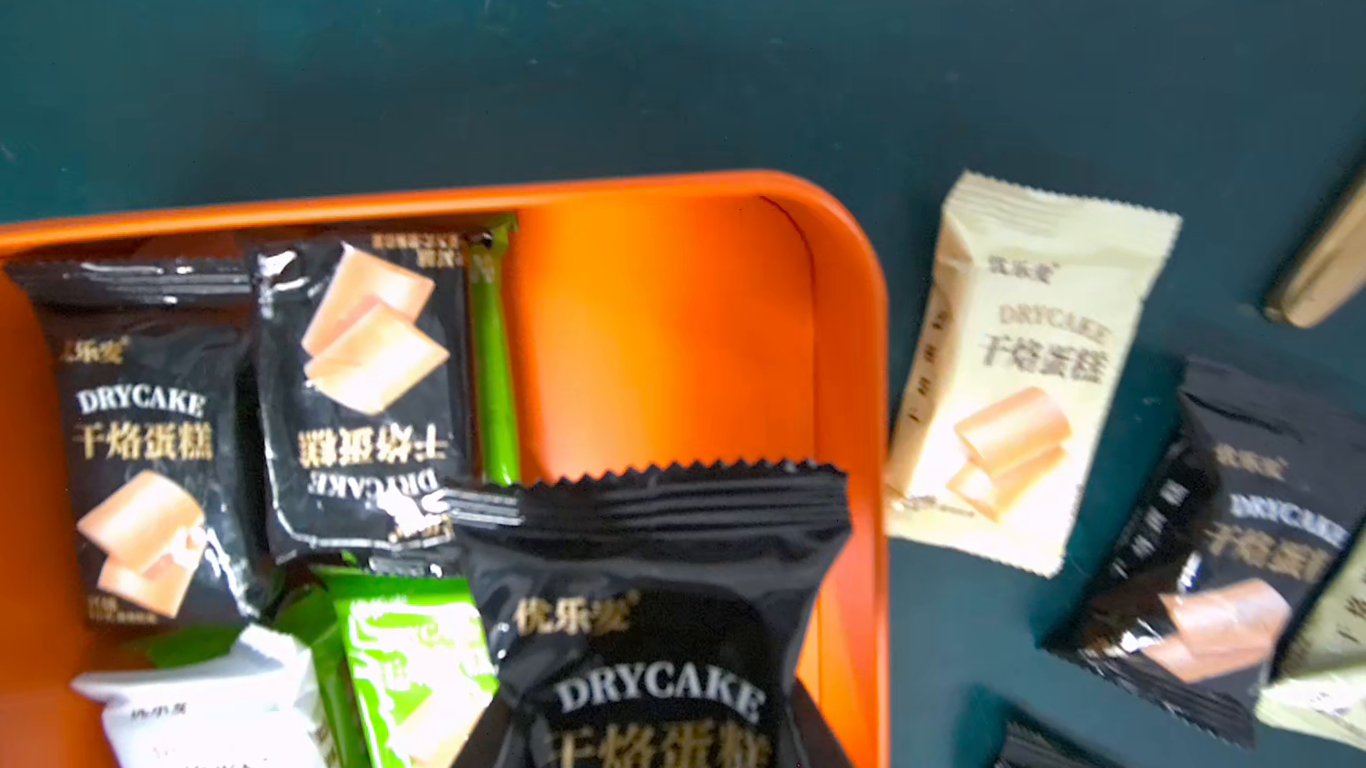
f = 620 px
Prompt: Taking x as the pixel column, increasing rightward, which object would argmax over x return: the black packet at column 1275, row 469 or the green pack at column 417, row 642?
Response: the black packet

Prompt: In which direction, rightward or leftward from the camera, would a sideways sweep of the black packet at column 1275, row 469 bring it into contact with the pale yellow packet at column 1049, row 262?
Response: leftward

Prompt: If x increases rightward in the image, is the image x of the green pack at column 417, row 642 minus the image x of the pale yellow packet at column 1049, row 262 negative or positive?
Response: negative

Prompt: If objects in the photo were listed from top to bottom, which of the pale yellow packet at column 1049, row 262 or the green pack at column 417, row 642 would come later?
Response: the green pack

